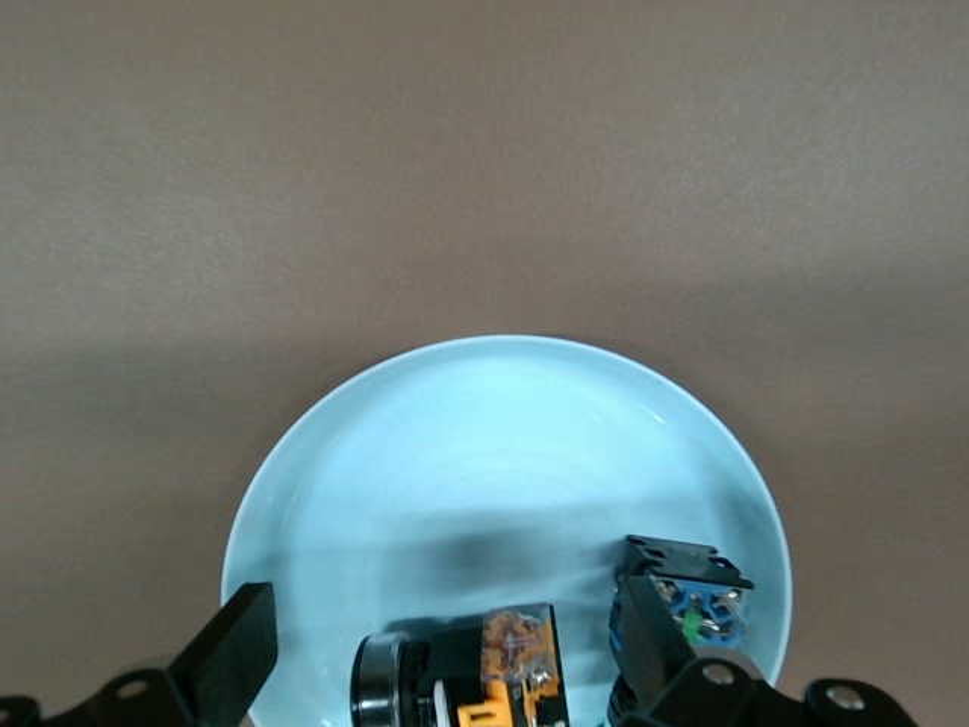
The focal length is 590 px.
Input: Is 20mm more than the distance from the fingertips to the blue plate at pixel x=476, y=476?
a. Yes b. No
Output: b
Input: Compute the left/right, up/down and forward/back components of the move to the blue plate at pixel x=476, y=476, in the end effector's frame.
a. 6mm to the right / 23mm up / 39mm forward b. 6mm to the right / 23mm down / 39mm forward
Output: a
